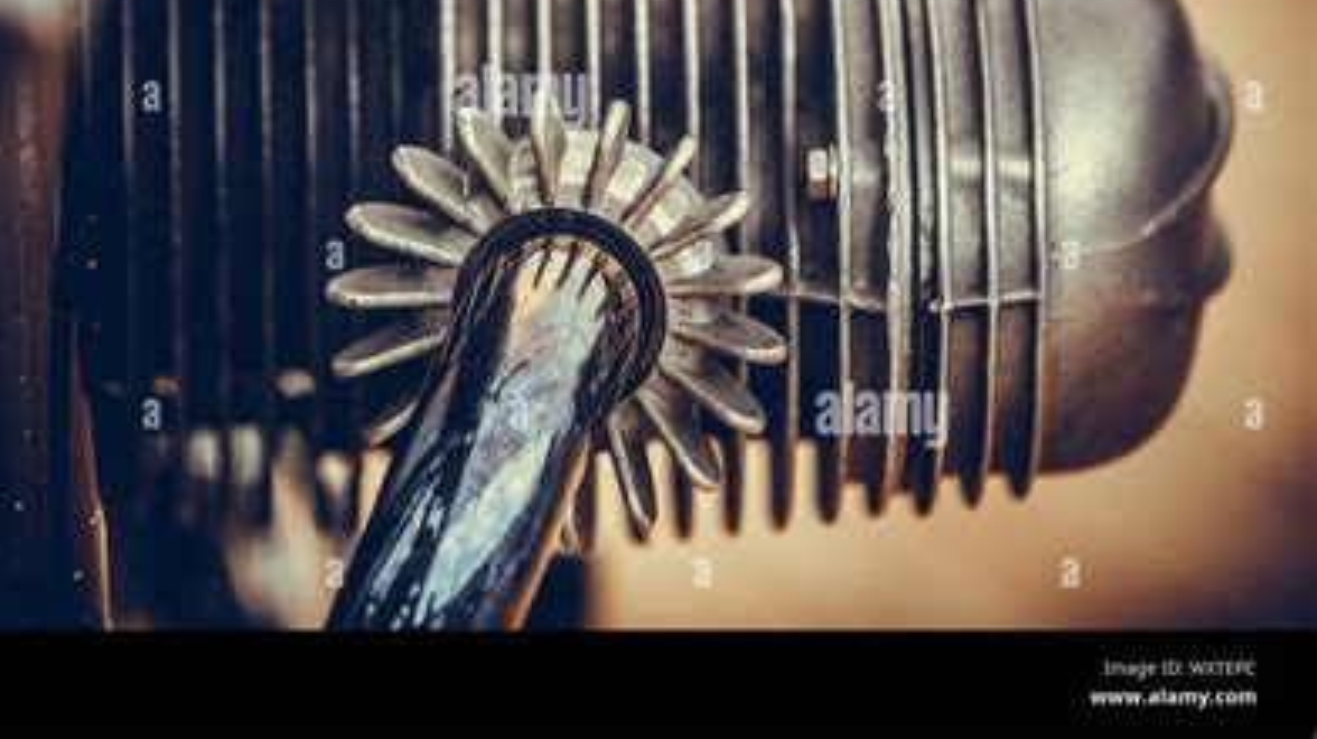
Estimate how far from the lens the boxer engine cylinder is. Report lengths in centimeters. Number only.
66.0
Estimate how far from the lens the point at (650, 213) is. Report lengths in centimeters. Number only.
60.1
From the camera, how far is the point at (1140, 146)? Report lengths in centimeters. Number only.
65.4
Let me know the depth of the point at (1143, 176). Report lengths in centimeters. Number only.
65.4
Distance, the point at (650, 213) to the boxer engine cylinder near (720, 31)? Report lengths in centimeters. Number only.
7.1
